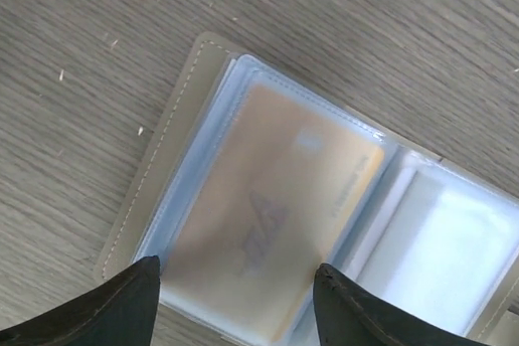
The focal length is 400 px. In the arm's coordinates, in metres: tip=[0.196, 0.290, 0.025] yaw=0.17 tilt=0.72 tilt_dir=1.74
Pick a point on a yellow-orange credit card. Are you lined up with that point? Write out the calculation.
Yellow-orange credit card: pixel (271, 205)
Spot straight below the gripper: (234, 268)
Error right in the picture ~ 0.013 m
Error up in the picture ~ 0.024 m
Picture right, in the arm's axes = (cos(yaw), sin(yaw)) = (cos(0.17), sin(0.17)) = (0.986, 0.169)
Picture up, in the arm's axes = (-sin(yaw), cos(yaw)) = (-0.169, 0.986)
Move = error right * picture right + error up * picture up = 0.013 * (0.986, 0.169) + 0.024 * (-0.169, 0.986) = (0.009, 0.026) m
Goal = tip + move = (0.196, 0.290) + (0.009, 0.026) = (0.205, 0.316) m
Distance to move = sqrt(0.009**2 + 0.026**2) = 0.028 m
Lined up (within 0.02 m)? 0.028 >= 0.02, so no
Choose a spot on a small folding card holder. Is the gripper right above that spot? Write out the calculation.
Small folding card holder: pixel (442, 248)
Spot straight below the gripper: (234, 268)
Error right in the picture ~ 0.083 m
Error up in the picture ~ 0.007 m
Picture right, in the arm's axes = (cos(yaw), sin(yaw)) = (cos(0.17), sin(0.17)) = (0.986, 0.169)
Picture up, in the arm's axes = (-sin(yaw), cos(yaw)) = (-0.169, 0.986)
Move = error right * picture right + error up * picture up = 0.083 * (0.986, 0.169) + 0.007 * (-0.169, 0.986) = (0.081, 0.021) m
Goal = tip + move = (0.196, 0.290) + (0.081, 0.021) = (0.277, 0.311) m
Distance to move = sqrt(0.081**2 + 0.021**2) = 0.084 m
Lined up (within 0.02 m)? 0.084 >= 0.02, so no
